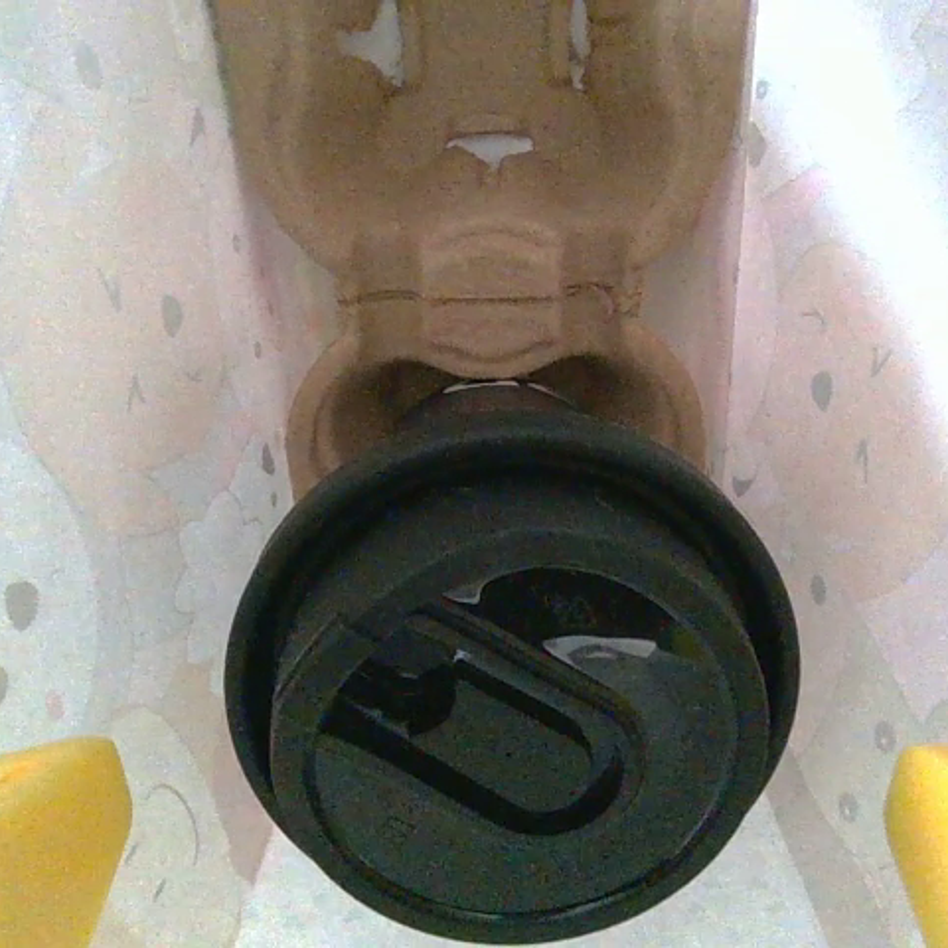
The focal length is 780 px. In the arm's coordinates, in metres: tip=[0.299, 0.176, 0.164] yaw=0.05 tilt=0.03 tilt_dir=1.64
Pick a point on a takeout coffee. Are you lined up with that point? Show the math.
Takeout coffee: pixel (508, 682)
Where the gripper would land: (508, 701)
Gap right in the image ≈ 0.000 m
Gap up in the image ≈ 0.003 m
Image right, in the arm's axes = (cos(yaw), sin(yaw)) = (cos(0.05), sin(0.05)) = (0.999, 0.050)
Image up, in the arm's axes = (-sin(yaw), cos(yaw)) = (-0.050, 0.999)
Move = gap right × image right + gap up × image up = 0.000 × (0.999, 0.050) + 0.003 × (-0.050, 0.999) = (0.000, 0.003) m
New position = tip + move = (0.299, 0.176) + (0.000, 0.003) = (0.299, 0.179) m
Distance to move = √(0.000² + 0.003²) = 0.003 m
Lined up (within 0.02 m)? 0.003 < 0.02, so yes
